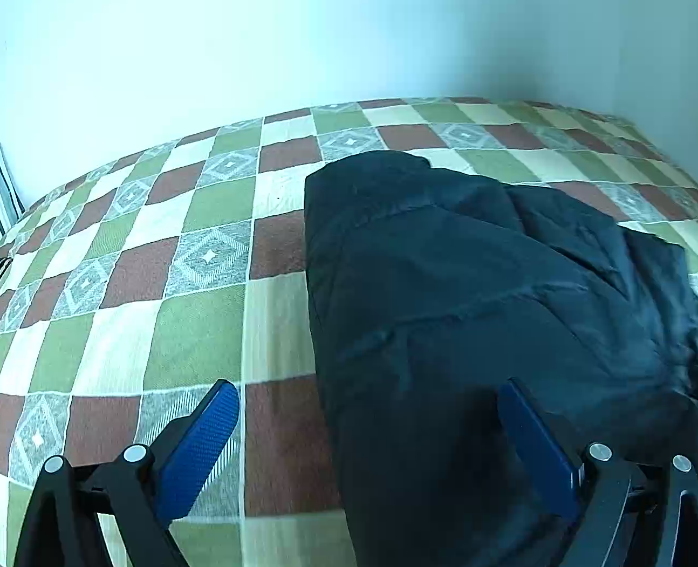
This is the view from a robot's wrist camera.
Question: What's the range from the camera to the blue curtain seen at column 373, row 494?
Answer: I don't see the blue curtain anywhere in the frame.

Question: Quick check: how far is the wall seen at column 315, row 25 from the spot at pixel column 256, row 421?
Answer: Approx. 71.5 centimetres.

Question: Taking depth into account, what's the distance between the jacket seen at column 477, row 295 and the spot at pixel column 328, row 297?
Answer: Approx. 8.0 centimetres.

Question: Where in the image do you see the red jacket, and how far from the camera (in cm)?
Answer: I can't see the red jacket here.

